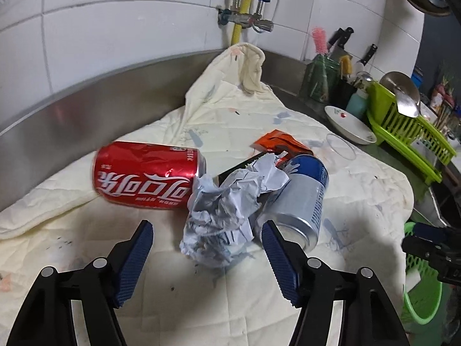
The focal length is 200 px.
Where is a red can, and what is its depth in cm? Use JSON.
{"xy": [147, 176], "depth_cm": 17.1}
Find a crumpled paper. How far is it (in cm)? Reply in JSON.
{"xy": [227, 207], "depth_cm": 13.4}
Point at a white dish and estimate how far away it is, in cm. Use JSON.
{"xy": [349, 124], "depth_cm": 47.8}
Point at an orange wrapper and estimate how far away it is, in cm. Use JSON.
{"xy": [281, 142], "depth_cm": 28.5}
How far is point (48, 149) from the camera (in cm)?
17.5
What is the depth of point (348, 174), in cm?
29.6
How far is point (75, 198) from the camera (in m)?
0.183
